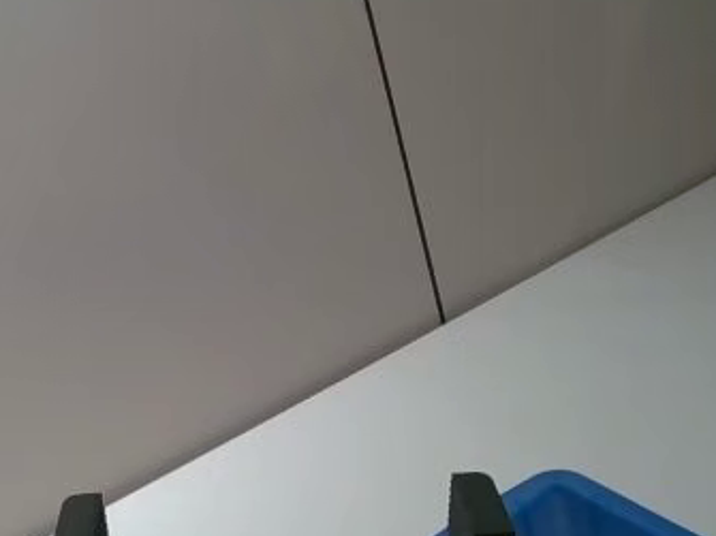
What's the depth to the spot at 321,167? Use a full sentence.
In this image, the depth of the spot at 321,167 is roughly 23.0 inches.
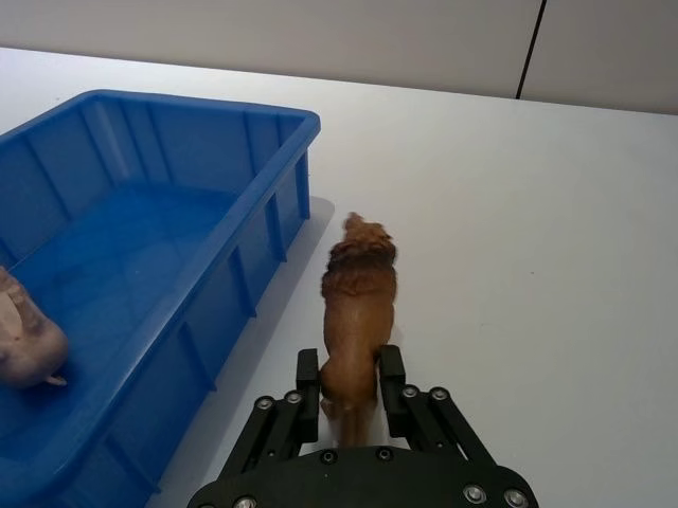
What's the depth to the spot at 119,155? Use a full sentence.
In this image, the depth of the spot at 119,155 is roughly 12.7 inches.
